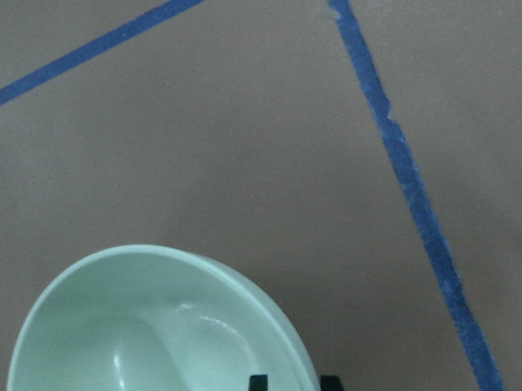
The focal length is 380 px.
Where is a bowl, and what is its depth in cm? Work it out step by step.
Position in the image: (139, 317)
Opposite edges: (27, 318), (286, 318)
Apparent span = 286 - 27 = 259 px
Physical span ~ 11.4 cm
Depth = focal length * physical span / apparent span = 380 * 11.4 / 259 = 16.7 cm
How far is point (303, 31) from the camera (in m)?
0.191
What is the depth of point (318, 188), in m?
0.185
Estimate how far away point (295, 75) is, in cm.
19.1
